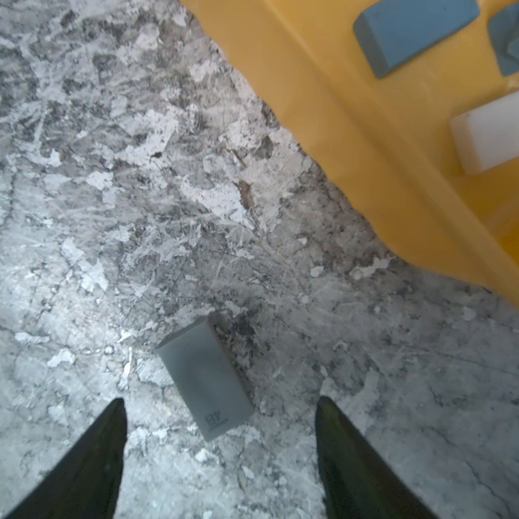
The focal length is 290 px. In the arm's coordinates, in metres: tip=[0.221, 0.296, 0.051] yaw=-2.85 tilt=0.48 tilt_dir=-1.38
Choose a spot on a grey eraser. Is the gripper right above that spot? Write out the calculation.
Grey eraser: at (206, 378)
Going straight down, the gripper lands at: (221, 379)
Gap right in the picture ≈ -0.007 m
Gap up in the picture ≈ 0.001 m
Picture right, in the arm's axes = (cos(yaw), sin(yaw)) = (cos(-2.85), sin(-2.85)) = (-0.958, -0.287)
Picture up, in the arm's axes = (-sin(yaw), cos(yaw)) = (0.287, -0.958)
Move = gap right × picture right + gap up × picture up = -0.007 × (-0.958, -0.287) + 0.001 × (0.287, -0.958) = (0.007, 0.001) m
Goal = tip + move = (0.221, 0.296) + (0.007, 0.001) = (0.228, 0.297) m
Length of the move = √(0.007² + 0.001²) = 0.007 m
Lined up (within 0.02 m)? 0.007 < 0.02, so yes
